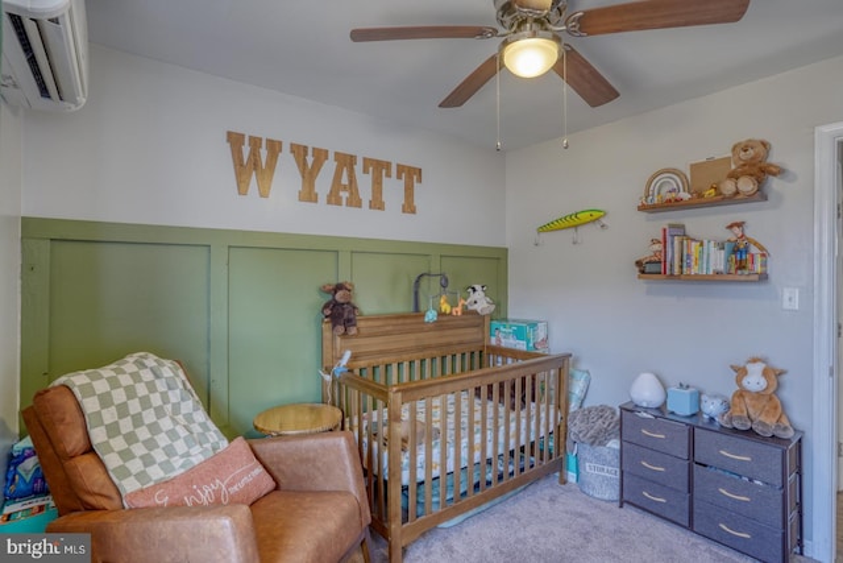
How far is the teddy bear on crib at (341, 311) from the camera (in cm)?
263.1
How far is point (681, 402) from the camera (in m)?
2.461
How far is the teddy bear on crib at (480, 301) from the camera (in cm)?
324.6
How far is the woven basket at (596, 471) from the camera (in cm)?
266.8
